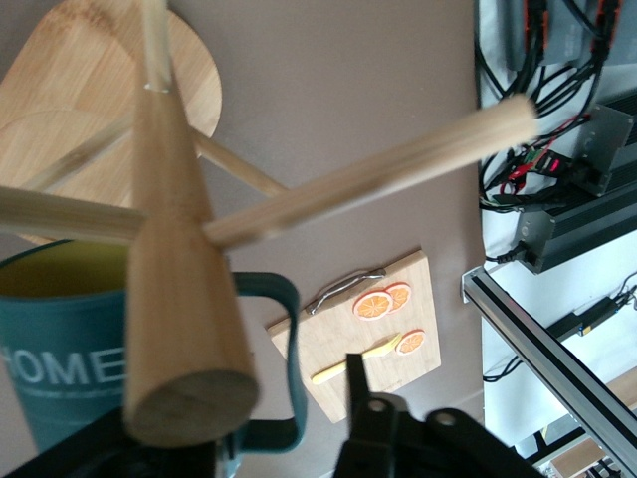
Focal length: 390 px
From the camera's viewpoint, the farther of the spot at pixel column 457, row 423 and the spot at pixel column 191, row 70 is the spot at pixel column 191, row 70.
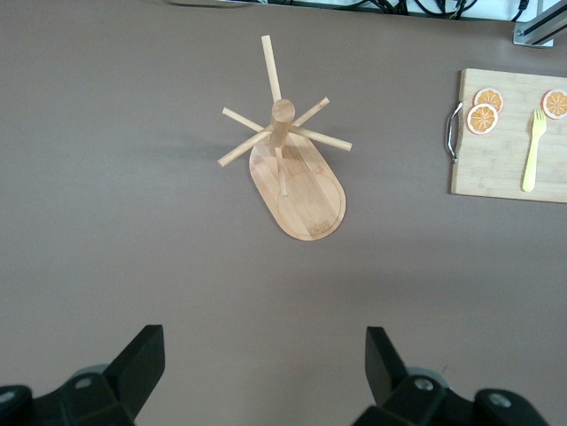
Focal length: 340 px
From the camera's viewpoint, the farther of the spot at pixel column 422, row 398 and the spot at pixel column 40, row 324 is the spot at pixel column 40, row 324.
